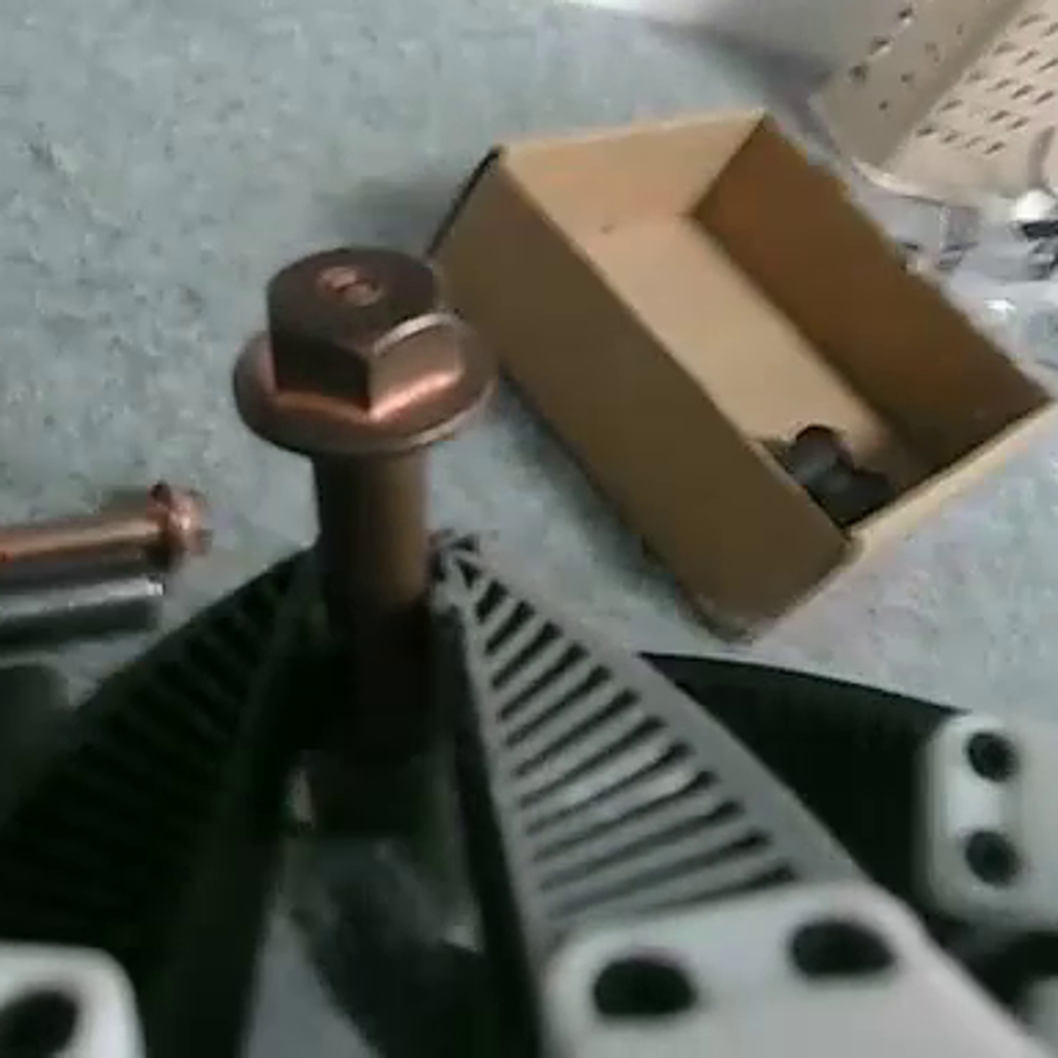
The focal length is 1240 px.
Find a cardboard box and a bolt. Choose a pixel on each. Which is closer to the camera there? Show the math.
Cardboard box: at (681, 287), depth ≈ 44.3 cm
Bolt: at (365, 370), depth ≈ 9.7 cm
Depths: 9.7 < 44.3
Closer: bolt
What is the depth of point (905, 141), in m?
0.57
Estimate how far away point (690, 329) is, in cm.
42.7
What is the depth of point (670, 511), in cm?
33.3
